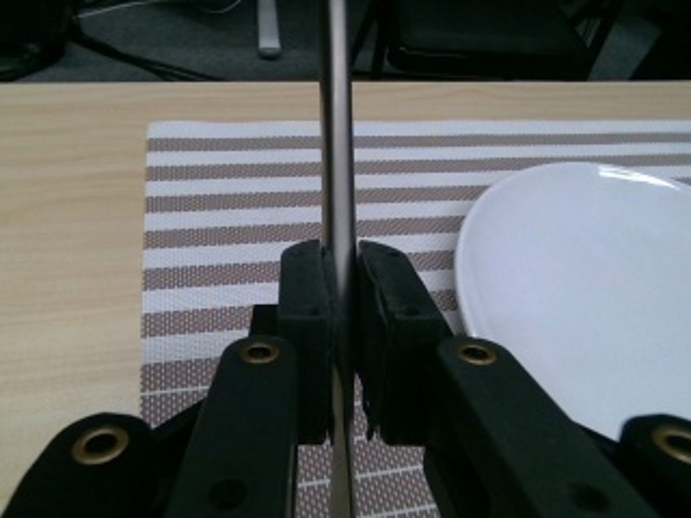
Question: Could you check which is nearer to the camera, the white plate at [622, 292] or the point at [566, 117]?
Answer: The white plate at [622, 292].

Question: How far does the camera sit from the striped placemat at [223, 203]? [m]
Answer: 0.229 m.

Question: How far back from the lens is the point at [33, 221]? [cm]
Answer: 20.2 cm.

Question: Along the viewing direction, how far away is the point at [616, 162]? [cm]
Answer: 31.0 cm.

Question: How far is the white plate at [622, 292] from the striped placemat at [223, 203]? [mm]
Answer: 195 mm.

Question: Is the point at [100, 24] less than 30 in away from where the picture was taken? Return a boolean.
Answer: False

